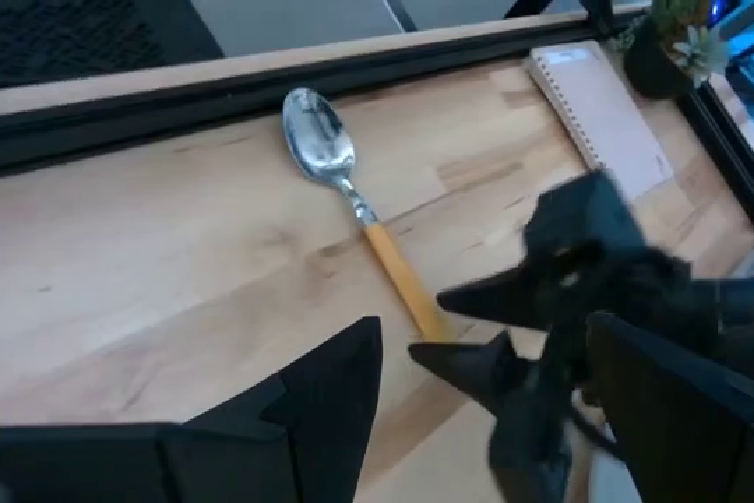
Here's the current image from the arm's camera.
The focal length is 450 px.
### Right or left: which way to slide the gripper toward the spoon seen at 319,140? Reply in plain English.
The spoon seen at 319,140 lies to the gripper's left.

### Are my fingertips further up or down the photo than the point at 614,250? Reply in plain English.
The fingertips are further down in the photo.

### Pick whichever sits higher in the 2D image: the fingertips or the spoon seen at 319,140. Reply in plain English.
In the 2D image, the spoon seen at 319,140 appears higher than the fingertips.

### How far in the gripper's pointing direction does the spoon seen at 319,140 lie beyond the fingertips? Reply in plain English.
Projected onto the approach axis, the distance from the fingertips to the spoon seen at 319,140 comes to 7.9 in.

